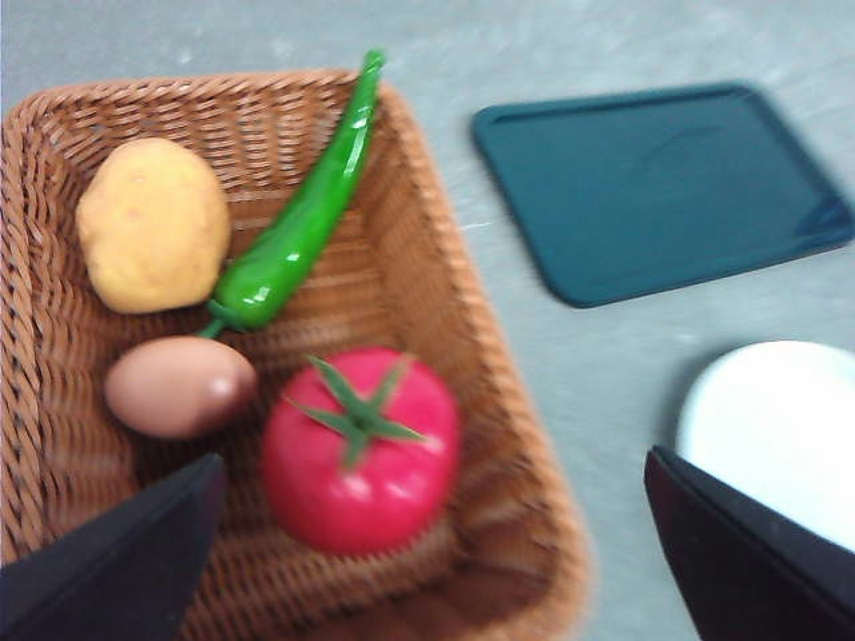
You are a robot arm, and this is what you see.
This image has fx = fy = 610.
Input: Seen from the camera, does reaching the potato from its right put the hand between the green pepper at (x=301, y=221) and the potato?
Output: Yes.
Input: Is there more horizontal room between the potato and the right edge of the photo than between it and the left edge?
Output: Yes.
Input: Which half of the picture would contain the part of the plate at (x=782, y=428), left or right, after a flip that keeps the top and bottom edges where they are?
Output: Left.
